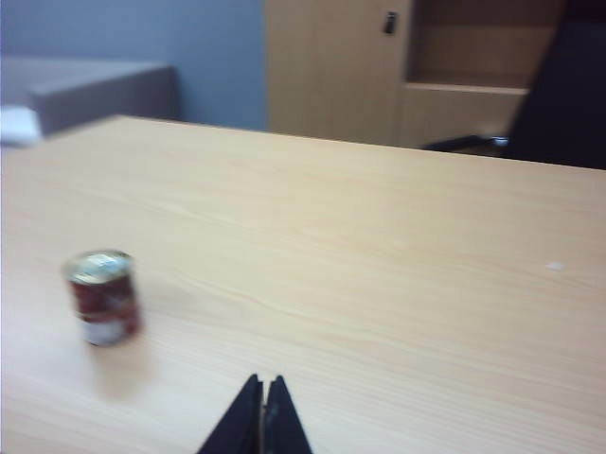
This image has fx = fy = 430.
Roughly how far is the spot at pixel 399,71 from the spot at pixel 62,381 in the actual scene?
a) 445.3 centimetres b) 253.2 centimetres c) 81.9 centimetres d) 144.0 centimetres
d
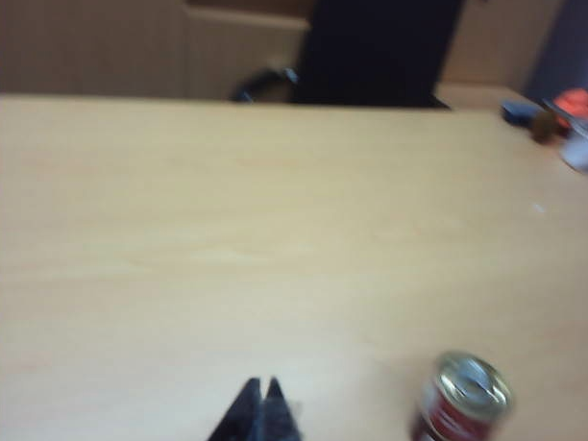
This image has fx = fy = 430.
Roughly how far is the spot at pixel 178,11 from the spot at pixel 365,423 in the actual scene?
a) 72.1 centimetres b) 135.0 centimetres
b
